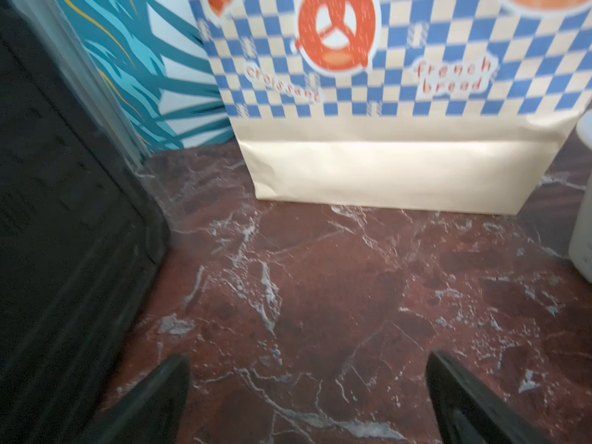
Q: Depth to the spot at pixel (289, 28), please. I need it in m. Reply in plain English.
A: The camera sees the spot at pixel (289, 28) at a depth of 0.167 metres.
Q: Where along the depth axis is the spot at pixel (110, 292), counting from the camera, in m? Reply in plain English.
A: The z-distance from the camera to the spot at pixel (110, 292) is 0.191 metres.
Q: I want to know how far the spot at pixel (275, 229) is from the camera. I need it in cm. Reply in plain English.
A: Relative to the camera, the spot at pixel (275, 229) sits at a depth of 27.5 centimetres.
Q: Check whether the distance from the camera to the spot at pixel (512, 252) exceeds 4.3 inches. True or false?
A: True.
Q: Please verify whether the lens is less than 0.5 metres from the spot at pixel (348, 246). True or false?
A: True.
